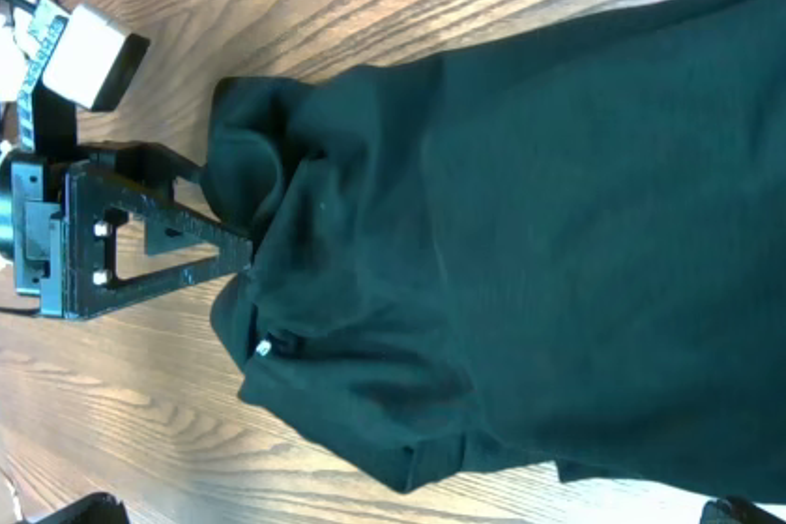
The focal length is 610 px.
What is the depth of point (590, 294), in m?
0.225
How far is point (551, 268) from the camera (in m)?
0.232
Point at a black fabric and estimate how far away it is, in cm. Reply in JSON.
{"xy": [573, 214], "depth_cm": 22.5}
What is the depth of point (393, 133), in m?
0.266
